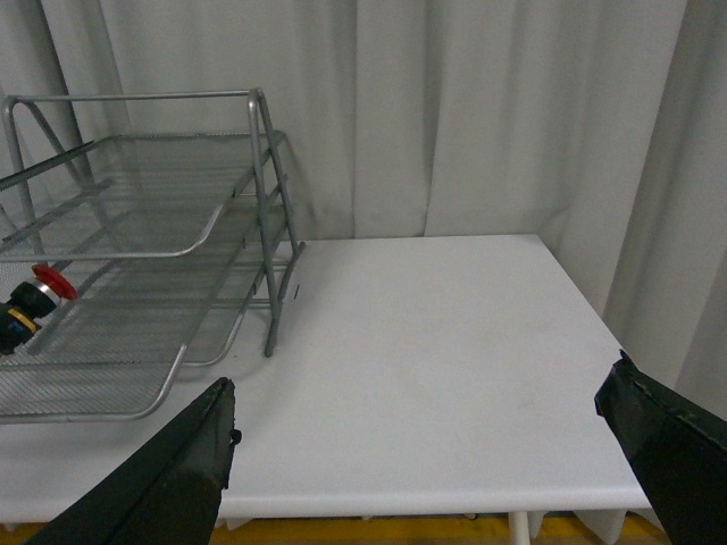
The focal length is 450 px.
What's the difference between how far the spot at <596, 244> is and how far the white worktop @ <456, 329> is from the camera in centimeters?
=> 12.9
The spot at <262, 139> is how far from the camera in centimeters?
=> 61.2
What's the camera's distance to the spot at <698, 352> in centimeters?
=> 69.0
